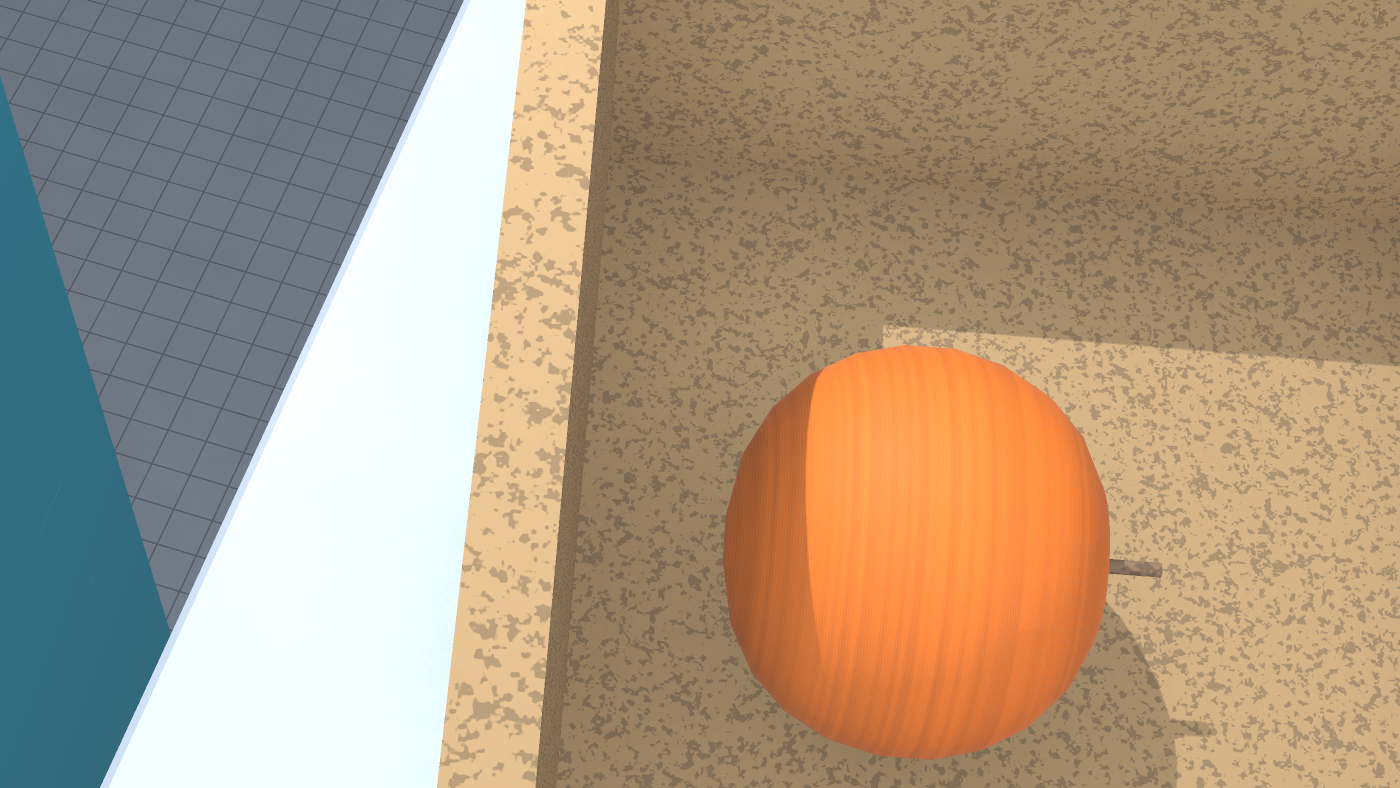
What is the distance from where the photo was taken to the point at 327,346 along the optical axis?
43.6 cm

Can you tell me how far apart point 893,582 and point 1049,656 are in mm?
30

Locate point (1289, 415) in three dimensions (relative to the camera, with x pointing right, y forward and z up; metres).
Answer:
(0.115, 0.440, -0.004)

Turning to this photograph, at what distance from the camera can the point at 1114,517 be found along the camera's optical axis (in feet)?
1.40

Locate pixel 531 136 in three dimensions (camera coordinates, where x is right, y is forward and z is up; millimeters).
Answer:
(-19, 254, 29)

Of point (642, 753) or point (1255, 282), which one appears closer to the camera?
point (642, 753)

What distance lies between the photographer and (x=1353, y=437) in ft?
1.44

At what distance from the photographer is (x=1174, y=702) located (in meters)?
0.41

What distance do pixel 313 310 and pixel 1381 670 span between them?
1.04m

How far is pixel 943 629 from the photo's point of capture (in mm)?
347

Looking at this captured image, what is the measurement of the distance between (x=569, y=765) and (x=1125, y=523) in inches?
4.55

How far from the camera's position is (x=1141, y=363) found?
1.457 ft

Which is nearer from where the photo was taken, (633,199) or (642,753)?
(642,753)

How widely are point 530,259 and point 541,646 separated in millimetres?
46

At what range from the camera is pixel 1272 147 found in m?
0.45

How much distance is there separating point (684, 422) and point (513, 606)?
0.21 metres

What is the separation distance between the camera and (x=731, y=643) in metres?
0.41

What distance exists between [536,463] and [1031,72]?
0.732ft

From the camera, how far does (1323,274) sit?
1.504 ft

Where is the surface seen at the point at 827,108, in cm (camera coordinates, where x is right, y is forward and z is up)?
(2.5, 44.1, 5.6)

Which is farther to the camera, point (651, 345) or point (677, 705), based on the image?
point (651, 345)
